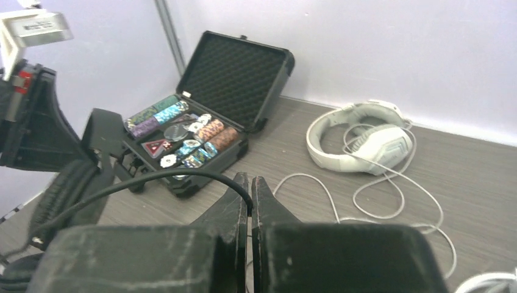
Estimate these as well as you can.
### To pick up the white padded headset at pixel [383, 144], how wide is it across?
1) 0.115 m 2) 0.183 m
2)

